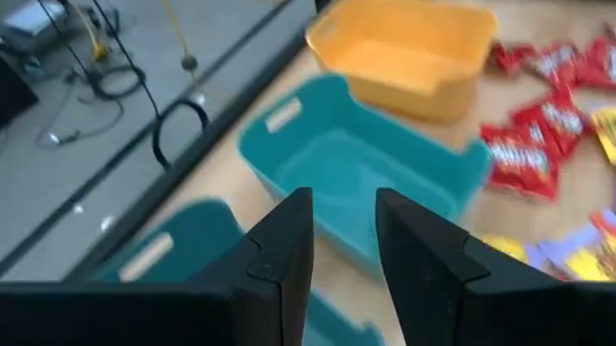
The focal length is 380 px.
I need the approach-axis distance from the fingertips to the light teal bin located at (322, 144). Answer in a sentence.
Measured along the approach axis, the fingertips are short of the light teal bin located at (322, 144) by 12.4 in.
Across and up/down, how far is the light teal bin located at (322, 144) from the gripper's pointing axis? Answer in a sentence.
To line the gripper up with the light teal bin located at (322, 144) in its own frame, it should move 0.2 in to the left and 4.0 in down.
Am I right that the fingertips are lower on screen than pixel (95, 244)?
No.
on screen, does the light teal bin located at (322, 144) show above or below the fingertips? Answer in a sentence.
The light teal bin located at (322, 144) appears above the fingertips in the image.
